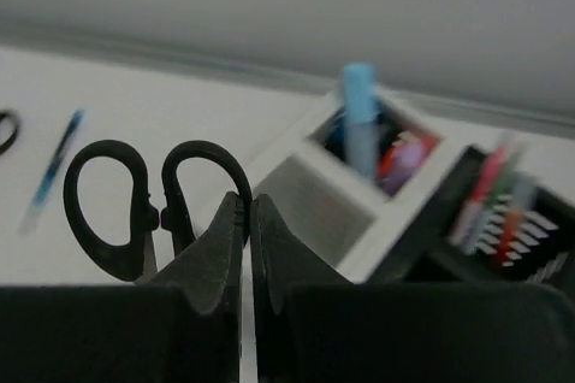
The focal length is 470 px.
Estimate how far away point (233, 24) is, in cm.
56.9
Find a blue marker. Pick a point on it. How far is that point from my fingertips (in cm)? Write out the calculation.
Where the fingertips would meet: at (247, 206), depth ≈ 14.9 cm
Blue marker: at (361, 147), depth ≈ 35.3 cm
Forward = object depth - fingertip depth = 35.3 - 14.9 = 20.4 cm
Right of the fingertips ≈ 8.2 cm
Down from the fingertips ≈ -1.2 cm
Straight-line distance = sqrt(forward^2 + right^2 + down^2) = sqrt(20.4^2 + 8.2^2 + (-1.2)^2) = 22.0 cm
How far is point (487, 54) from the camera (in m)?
0.540
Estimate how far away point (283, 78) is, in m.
0.580
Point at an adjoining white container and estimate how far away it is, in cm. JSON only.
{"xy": [337, 212], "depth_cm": 33.4}
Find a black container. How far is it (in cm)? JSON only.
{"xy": [562, 252], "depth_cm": 32.4}
